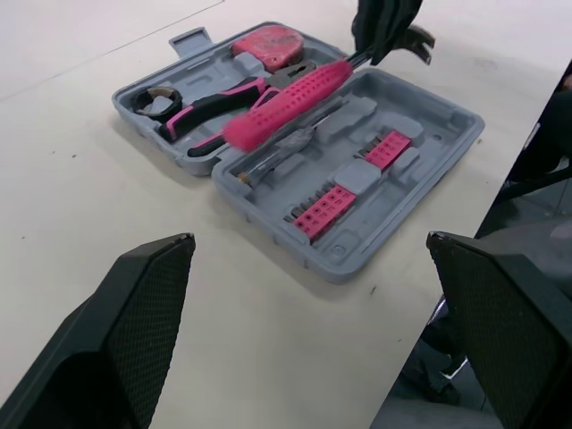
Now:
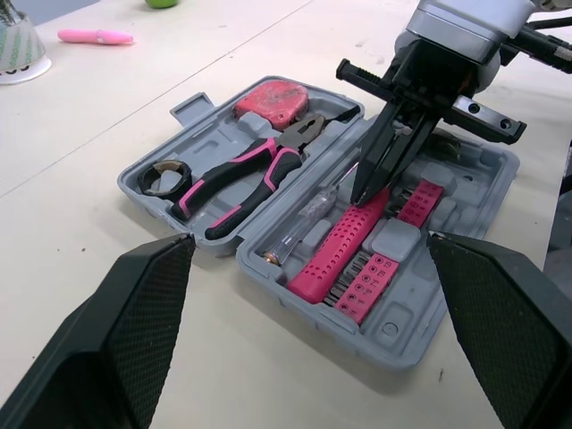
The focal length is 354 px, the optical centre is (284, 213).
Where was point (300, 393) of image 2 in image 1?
[252, 289]
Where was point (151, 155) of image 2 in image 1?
[146, 80]
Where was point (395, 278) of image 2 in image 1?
[351, 209]
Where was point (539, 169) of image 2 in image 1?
[504, 137]
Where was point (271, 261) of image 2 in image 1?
[243, 180]
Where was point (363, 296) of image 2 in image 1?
[318, 217]
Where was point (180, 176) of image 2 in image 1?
[172, 102]
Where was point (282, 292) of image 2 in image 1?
[248, 206]
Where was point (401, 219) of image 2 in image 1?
[367, 160]
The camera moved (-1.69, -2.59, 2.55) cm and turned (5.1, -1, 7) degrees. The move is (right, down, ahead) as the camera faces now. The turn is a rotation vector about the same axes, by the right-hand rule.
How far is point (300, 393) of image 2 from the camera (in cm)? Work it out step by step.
Same point in image 1: (252, 289)
Lens distortion: small
Corrected for the turn = (252, 289) rotated by (-5.1, 1, -7) degrees = (269, 326)
Disparity in y = 326 - 393 = -67 px
Pixels from centre = 326 - 213 = 113 px
Depth = (focal length × move down - pixels from centre × move ahead) / disparity = (354 × (-2.59) - 113 × 2.55) / (-67) = (-916.86 - 288.15) / (-67) = -1205.01 / (-67) = 18.0 cm
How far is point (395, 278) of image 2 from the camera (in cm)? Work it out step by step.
Same point in image 1: (351, 209)
Lens distortion: small
Corrected for the turn = (351, 209) rotated by (-5.1, 1, -7) degrees = (358, 232)
Disparity in y = 232 - 278 = -46 px
Pixels from centre = 232 - 213 = 19 px
Depth = (focal length × move down - pixels from centre × move ahead) / disparity = (354 × (-2.59) - 19 × 2.55) / (-46) = (-916.86 - 48.45) / (-46) = -965.31 / (-46) = 21.0 cm
